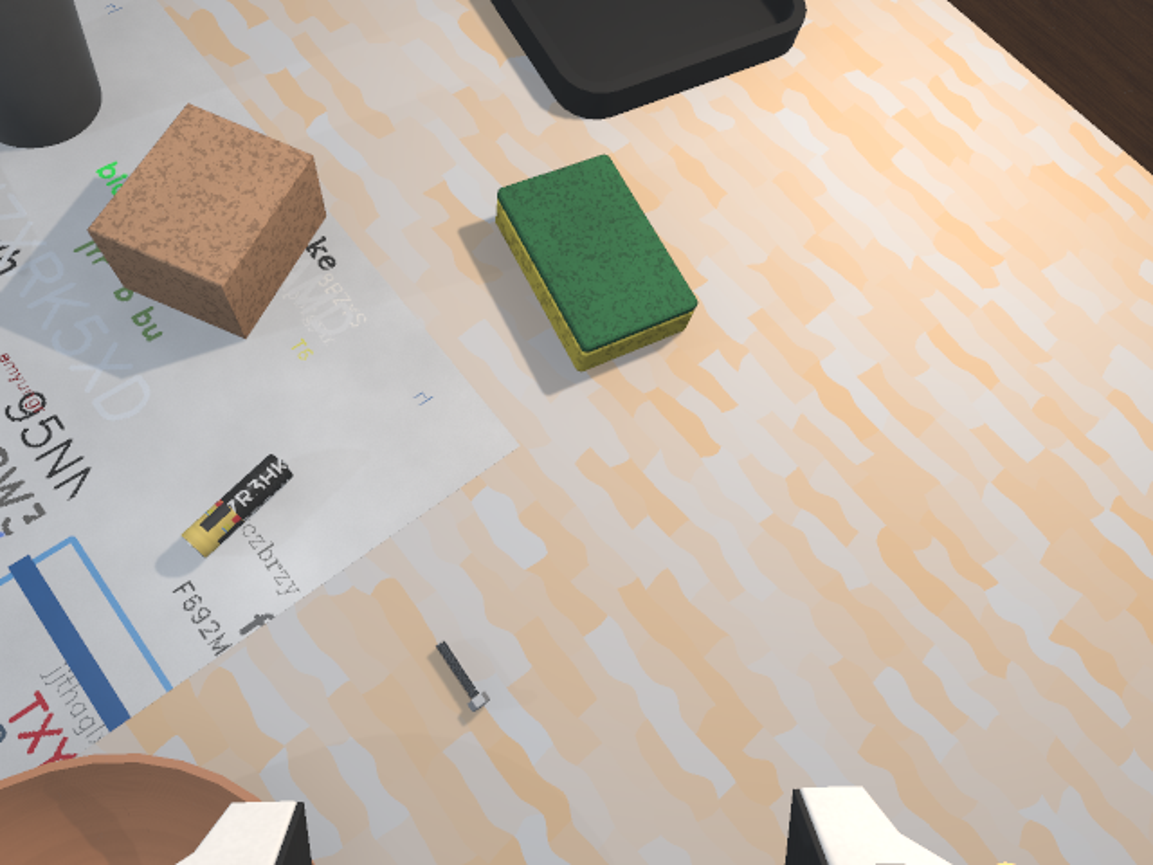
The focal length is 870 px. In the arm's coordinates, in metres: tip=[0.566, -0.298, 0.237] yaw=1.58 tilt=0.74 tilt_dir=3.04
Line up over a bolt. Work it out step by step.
Bolt: at (463, 678)
Where the gripper would land if lowered straight down: (488, 811)
Error right in the picture ≈ -0.012 m
Error up in the picture ≈ 0.051 m
Picture right, in the arm's axes = (cos(yaw), sin(yaw)) = (cos(1.58), sin(1.58)) = (-0.009, 1.000)
Picture up, in the arm's axes = (-sin(yaw), cos(yaw)) = (-1.000, -0.009)
Move = error right × picture right + error up × picture up = -0.012 × (-0.009, 1.000) + 0.051 × (-1.000, -0.009) = (-0.051, -0.012) m
Goal = tip + move = (0.566, -0.298) + (-0.051, -0.012) = (0.515, -0.310) m
Length of the move = √((-0.051)² + (-0.012)²) = 0.052 m
Lined up before the move (within 0.02 m)? 0.052 ≥ 0.02, so no
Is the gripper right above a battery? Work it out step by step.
Battery: at (238, 505)
Where the gripper would land if lowered straight down: (488, 811)
Error right in the picture ≈ -0.108 m
Error up in the picture ≈ 0.123 m
Picture right, in the arm's axes = (cos(yaw), sin(yaw)) = (cos(1.58), sin(1.58)) = (-0.009, 1.000)
Picture up, in the arm's axes = (-sin(yaw), cos(yaw)) = (-1.000, -0.009)
Move = error right × picture right + error up × picture up = -0.108 × (-0.009, 1.000) + 0.123 × (-1.000, -0.009) = (-0.122, -0.109) m
Goal = tip + move = (0.566, -0.298) + (-0.122, -0.109) = (0.444, -0.407) m
Length of the move = √((-0.122)² + (-0.109)²) = 0.164 m
Lined up (within 0.02 m)? 0.164 ≥ 0.02, so no
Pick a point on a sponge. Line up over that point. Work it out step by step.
Sponge: at (593, 262)
Where the gripper would land if lowered straight down: (488, 811)
Error right in the picture ≈ 0.046 m
Error up in the picture ≈ 0.246 m
Picture right, in the arm's axes = (cos(yaw), sin(yaw)) = (cos(1.58), sin(1.58)) = (-0.009, 1.000)
Picture up, in the arm's axes = (-sin(yaw), cos(yaw)) = (-1.000, -0.009)
Move = error right × picture right + error up × picture up = 0.046 × (-0.009, 1.000) + 0.246 × (-1.000, -0.009) = (-0.246, 0.044) m
Goal = tip + move = (0.566, -0.298) + (-0.246, 0.044) = (0.320, -0.254) m
Length of the move = √((-0.246)² + 0.044²) = 0.250 m
Lined up before the move (within 0.02 m)? 0.250 ≥ 0.02, so no
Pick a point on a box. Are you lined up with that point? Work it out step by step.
Box: at (211, 220)
Where the gripper would land if lowered straight down: (488, 811)
Error right in the picture ≈ -0.127 m
Error up in the picture ≈ 0.242 m
Picture right, in the arm's axes = (cos(yaw), sin(yaw)) = (cos(1.58), sin(1.58)) = (-0.009, 1.000)
Picture up, in the arm's axes = (-sin(yaw), cos(yaw)) = (-1.000, -0.009)
Move = error right × picture right + error up × picture up = -0.127 × (-0.009, 1.000) + 0.242 × (-1.000, -0.009) = (-0.241, -0.129) m
Goal = tip + move = (0.566, -0.298) + (-0.241, -0.129) = (0.325, -0.427) m
Length of the move = √((-0.241)² + (-0.129)²) = 0.273 m
Lined up (within 0.02 m)? 0.273 ≥ 0.02, so no
